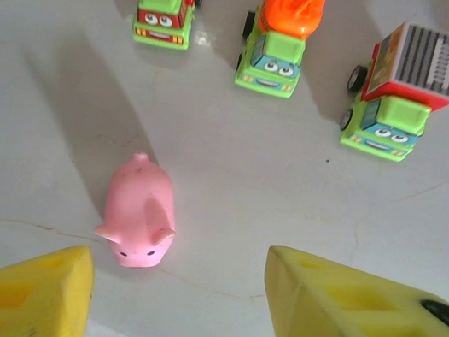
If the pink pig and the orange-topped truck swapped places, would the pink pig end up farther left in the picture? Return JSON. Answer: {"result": "no"}
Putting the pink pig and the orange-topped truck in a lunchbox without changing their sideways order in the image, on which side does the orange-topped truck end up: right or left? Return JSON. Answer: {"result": "right"}
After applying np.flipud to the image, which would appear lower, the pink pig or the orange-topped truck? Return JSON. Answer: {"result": "the orange-topped truck"}
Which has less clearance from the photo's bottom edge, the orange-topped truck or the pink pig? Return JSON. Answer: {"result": "the pink pig"}
